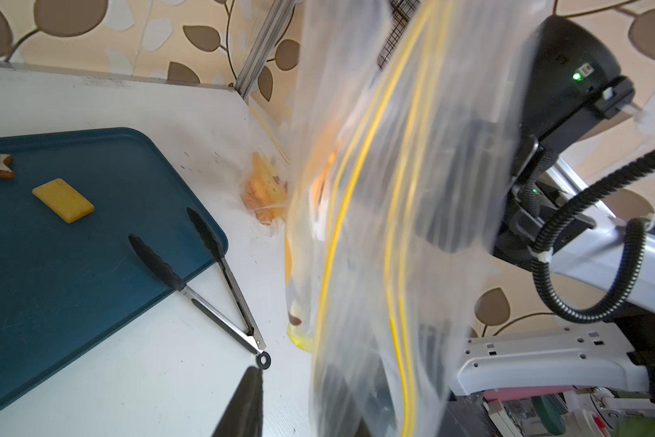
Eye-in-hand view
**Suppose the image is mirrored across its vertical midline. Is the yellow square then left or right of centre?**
Right

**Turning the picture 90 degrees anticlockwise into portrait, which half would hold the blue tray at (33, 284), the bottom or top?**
Bottom

